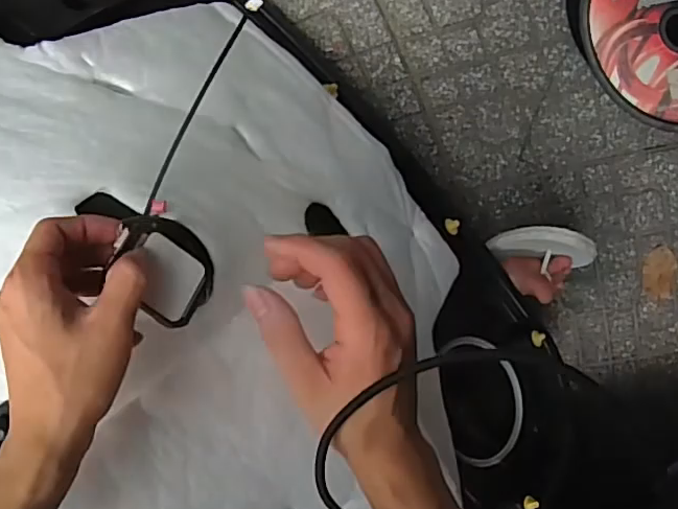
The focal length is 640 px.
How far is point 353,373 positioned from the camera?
318mm

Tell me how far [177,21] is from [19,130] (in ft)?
0.641

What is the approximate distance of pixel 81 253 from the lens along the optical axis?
0.340 meters

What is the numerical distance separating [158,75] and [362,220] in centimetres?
21.0

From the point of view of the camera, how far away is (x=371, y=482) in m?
0.337

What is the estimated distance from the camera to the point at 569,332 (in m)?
0.855

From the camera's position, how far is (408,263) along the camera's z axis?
59.2cm

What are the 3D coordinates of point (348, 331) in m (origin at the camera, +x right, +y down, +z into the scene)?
(0.005, 0.037, 0.314)

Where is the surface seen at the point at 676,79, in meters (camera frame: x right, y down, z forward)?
(0.339, -0.182, 0.556)

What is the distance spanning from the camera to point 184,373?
1.257 ft

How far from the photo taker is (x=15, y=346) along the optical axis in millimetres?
277

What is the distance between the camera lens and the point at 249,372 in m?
0.404

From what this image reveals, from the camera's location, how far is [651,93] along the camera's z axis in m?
0.573

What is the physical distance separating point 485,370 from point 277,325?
1.377 ft

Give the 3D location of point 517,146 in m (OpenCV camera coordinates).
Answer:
(0.214, -0.131, 0.734)
